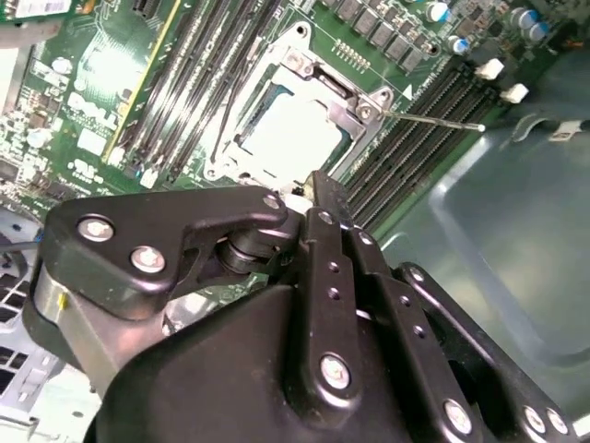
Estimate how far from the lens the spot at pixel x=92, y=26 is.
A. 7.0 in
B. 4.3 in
A
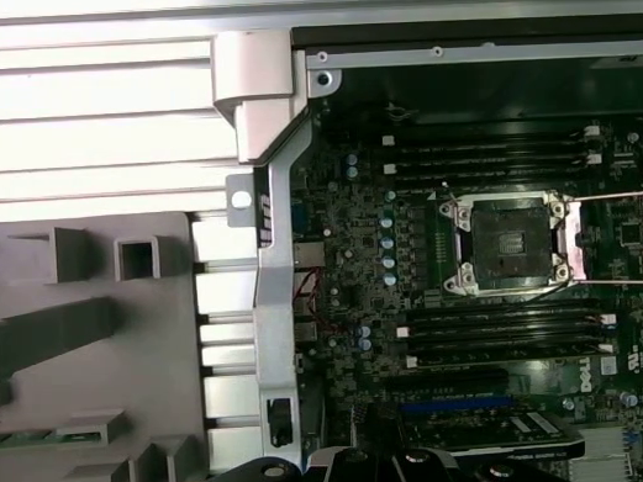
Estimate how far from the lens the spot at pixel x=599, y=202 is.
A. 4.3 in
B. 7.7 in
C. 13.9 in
C
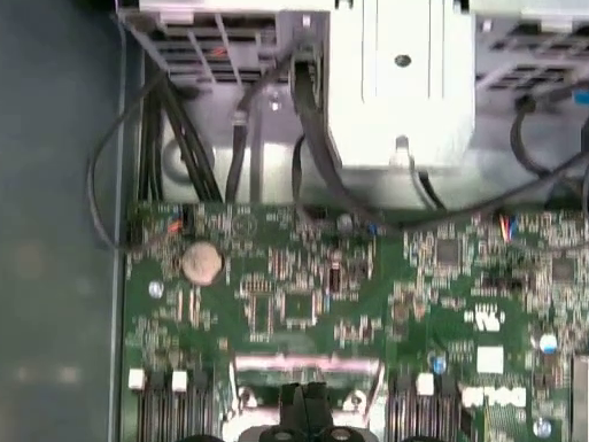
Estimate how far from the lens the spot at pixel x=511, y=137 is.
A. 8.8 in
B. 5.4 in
A
